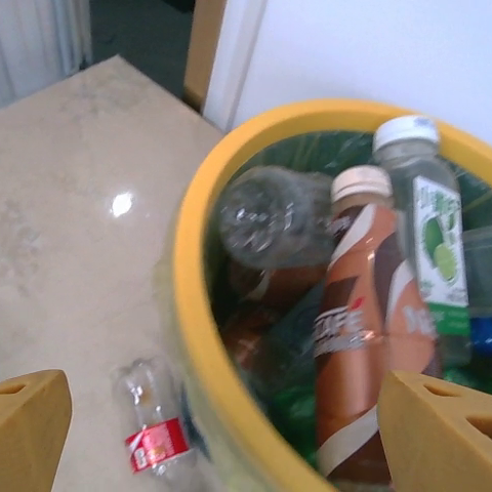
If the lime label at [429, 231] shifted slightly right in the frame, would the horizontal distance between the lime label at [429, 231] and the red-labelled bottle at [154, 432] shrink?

no

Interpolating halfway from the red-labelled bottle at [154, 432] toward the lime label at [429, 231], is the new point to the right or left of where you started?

right

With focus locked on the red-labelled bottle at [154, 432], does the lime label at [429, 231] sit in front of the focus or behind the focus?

in front of the focus

